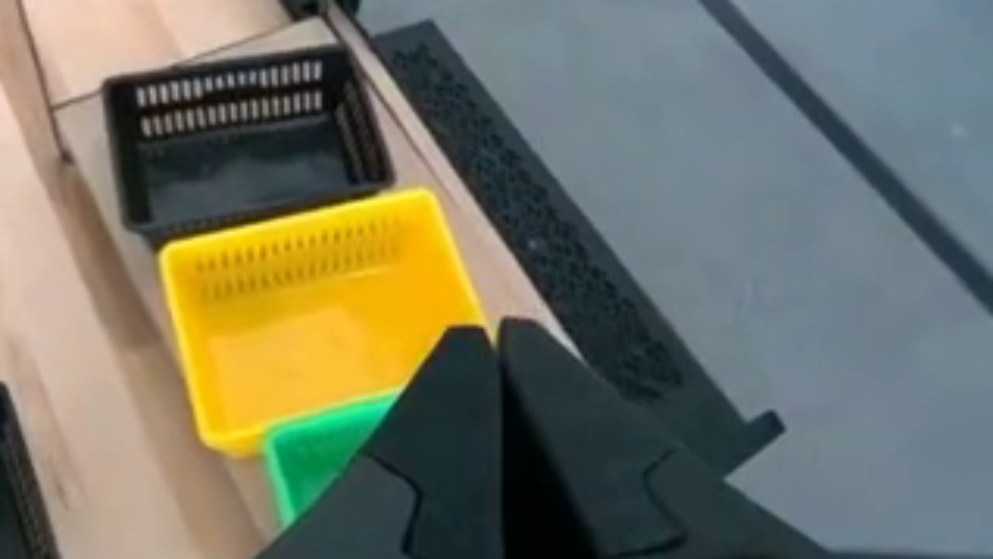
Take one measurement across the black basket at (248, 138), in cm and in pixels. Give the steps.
Real span ≈ 17.0 cm
Edges: (114, 167), (369, 107)
Span in the image = √((369 - 114)² + (167 - 107)²) = 262 px
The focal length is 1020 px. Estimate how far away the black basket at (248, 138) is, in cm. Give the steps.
Distance = focal length · real span / span in the image = 1020 · 17.0 / 262 = 66.2 cm
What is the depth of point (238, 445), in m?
0.503
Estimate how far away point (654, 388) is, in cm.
98.5
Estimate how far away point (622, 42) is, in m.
2.173
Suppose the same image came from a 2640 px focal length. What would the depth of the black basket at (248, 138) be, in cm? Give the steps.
Distance = focal length · real span / span in the image = 2640 · 17.0 / 262 = 171.3 cm
